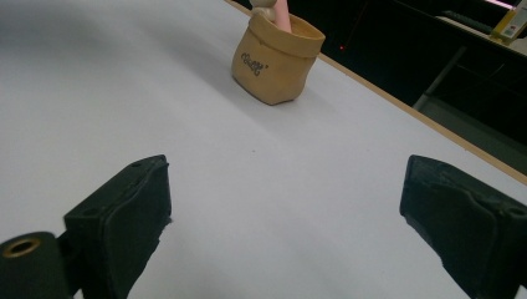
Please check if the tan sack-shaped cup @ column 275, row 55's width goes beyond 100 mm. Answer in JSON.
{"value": false}
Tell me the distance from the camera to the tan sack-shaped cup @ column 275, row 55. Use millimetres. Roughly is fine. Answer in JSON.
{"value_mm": 257}
